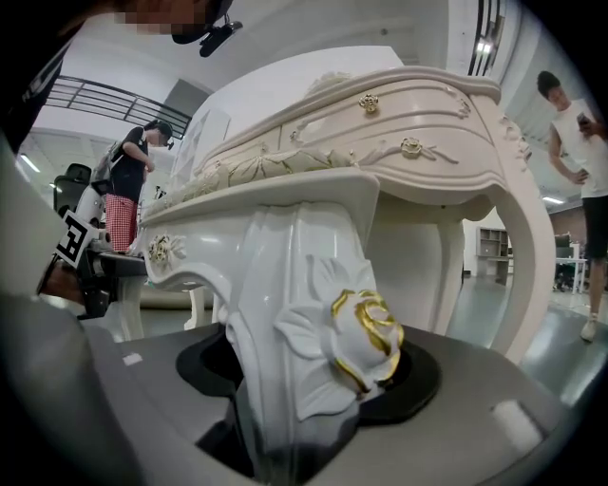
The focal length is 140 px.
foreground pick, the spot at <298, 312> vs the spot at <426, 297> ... The spot at <298, 312>.
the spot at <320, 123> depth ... 22.8 centimetres.
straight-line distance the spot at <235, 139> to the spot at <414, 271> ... 72.2 centimetres.
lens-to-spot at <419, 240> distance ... 41.9 centimetres.
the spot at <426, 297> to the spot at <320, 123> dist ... 62.2 centimetres.
